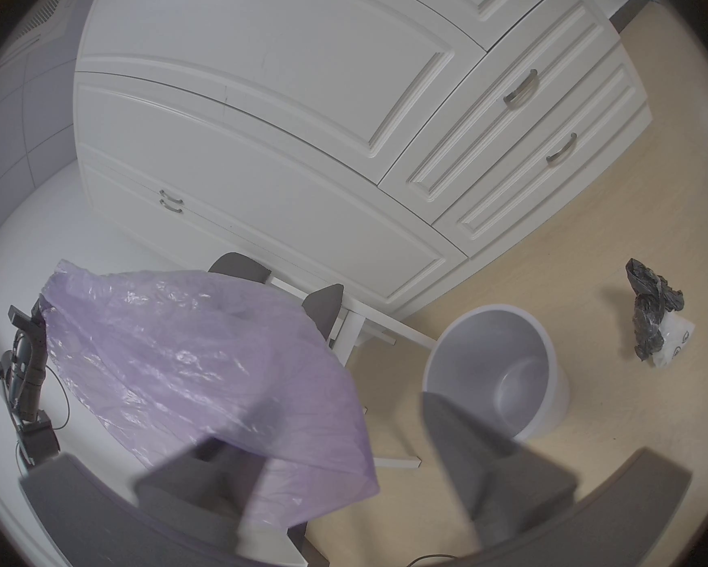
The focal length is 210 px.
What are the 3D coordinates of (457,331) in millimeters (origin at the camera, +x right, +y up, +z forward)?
(192, -87, 361)

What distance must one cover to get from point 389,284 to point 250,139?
624 millimetres

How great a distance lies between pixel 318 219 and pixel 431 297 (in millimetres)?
508

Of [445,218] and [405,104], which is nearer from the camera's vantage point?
[405,104]

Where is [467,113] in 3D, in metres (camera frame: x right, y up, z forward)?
(0.238, 0.356, 0.337)

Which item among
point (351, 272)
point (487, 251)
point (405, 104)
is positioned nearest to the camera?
point (405, 104)

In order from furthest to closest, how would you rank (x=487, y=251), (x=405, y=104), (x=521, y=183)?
(x=487, y=251) > (x=521, y=183) > (x=405, y=104)

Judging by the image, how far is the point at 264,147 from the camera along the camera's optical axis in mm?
451

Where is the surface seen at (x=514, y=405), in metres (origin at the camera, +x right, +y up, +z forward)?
(0.362, -0.268, 0.358)

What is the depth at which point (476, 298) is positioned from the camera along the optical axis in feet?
2.033

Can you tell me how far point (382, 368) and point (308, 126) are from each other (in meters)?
0.898

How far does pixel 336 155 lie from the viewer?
456mm

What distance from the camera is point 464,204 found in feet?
1.622

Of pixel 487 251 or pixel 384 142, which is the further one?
pixel 487 251

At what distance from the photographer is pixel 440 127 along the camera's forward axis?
37.2 centimetres

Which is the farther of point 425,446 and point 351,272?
point 351,272

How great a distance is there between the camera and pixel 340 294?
416 mm

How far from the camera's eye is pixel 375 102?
360 millimetres

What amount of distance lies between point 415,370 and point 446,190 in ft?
1.923

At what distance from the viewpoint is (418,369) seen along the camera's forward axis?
691 mm

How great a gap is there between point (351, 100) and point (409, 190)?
9.82 inches

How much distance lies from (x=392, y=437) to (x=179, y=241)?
1.145 meters

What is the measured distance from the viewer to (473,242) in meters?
0.573
